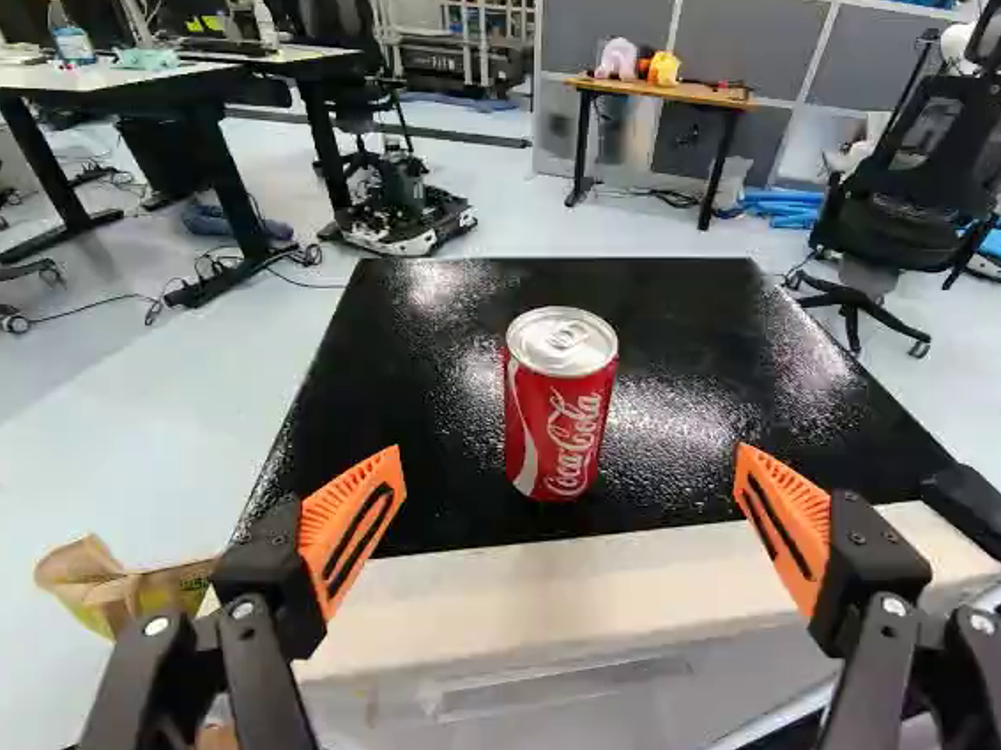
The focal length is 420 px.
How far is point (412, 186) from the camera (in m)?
2.069
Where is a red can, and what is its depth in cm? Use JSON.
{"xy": [561, 351], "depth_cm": 19.9}
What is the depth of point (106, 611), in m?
0.665
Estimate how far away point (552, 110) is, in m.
2.940
